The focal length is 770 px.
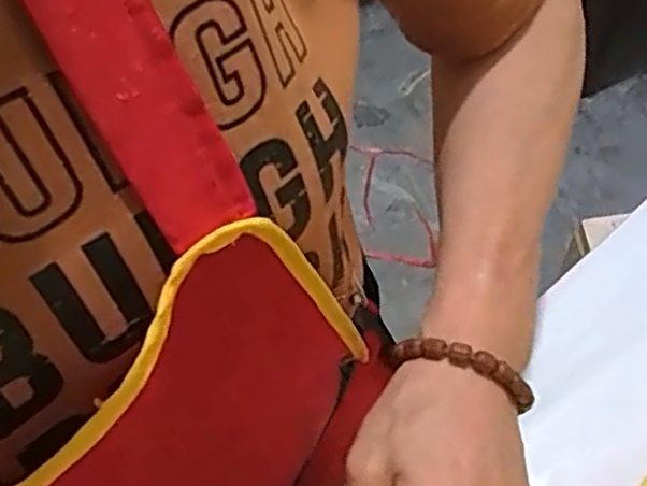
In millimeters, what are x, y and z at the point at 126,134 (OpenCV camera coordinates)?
(-44, -24, 184)

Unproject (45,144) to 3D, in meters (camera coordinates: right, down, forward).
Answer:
(-0.061, -0.021, 0.179)

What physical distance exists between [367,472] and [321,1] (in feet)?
0.526

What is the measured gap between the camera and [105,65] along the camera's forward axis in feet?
0.573

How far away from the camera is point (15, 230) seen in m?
0.181

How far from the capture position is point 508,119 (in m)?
0.326

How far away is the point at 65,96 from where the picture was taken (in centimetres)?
17.7

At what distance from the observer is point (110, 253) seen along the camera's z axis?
196 mm

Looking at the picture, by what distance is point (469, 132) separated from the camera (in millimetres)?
326

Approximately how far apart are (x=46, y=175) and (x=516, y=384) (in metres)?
0.190

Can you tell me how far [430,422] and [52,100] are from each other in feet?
0.538

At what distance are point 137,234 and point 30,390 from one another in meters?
0.046

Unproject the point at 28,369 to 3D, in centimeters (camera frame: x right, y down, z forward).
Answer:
(-7.0, 3.1, 19.2)

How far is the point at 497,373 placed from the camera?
28.5 centimetres

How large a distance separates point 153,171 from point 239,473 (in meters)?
0.135

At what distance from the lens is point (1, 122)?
0.565ft

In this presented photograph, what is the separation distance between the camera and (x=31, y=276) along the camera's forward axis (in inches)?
7.35

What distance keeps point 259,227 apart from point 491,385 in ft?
0.413
